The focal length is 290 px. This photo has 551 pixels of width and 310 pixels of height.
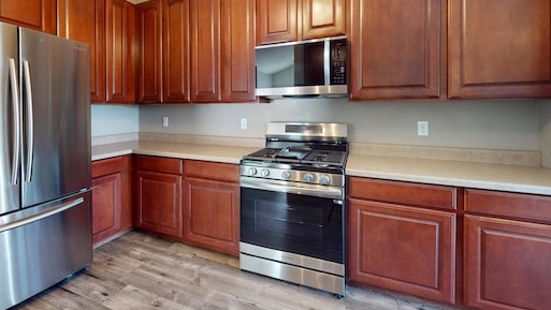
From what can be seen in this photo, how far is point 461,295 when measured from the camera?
184cm

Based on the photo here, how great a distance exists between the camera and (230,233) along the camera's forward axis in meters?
2.38

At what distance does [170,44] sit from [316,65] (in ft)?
5.09

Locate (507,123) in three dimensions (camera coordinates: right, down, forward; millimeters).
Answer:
(1606, -222, 2197)

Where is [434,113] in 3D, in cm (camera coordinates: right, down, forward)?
(120, -32, 235)

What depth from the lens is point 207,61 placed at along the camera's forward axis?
265 cm

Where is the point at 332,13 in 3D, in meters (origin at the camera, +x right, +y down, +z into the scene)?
(0.42, -1.07, 2.20)

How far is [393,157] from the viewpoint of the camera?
2428mm

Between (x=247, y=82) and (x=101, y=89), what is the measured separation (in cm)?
140

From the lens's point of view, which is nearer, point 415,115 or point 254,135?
point 415,115

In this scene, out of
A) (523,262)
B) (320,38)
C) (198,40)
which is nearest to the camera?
(523,262)

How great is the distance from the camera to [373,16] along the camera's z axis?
82.7 inches

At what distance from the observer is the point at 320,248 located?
80.5 inches

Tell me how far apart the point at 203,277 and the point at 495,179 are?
6.49ft

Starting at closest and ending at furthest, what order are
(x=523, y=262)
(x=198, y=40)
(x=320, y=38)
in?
(x=523, y=262)
(x=320, y=38)
(x=198, y=40)

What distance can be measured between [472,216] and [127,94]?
3.04 meters

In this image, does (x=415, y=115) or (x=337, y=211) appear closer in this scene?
(x=337, y=211)

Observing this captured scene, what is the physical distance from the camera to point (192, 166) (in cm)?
247

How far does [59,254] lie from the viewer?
191cm

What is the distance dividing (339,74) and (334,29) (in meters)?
0.36

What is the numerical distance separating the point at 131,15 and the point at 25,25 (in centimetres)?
112

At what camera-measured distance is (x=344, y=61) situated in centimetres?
214

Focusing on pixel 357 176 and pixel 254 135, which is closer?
pixel 357 176
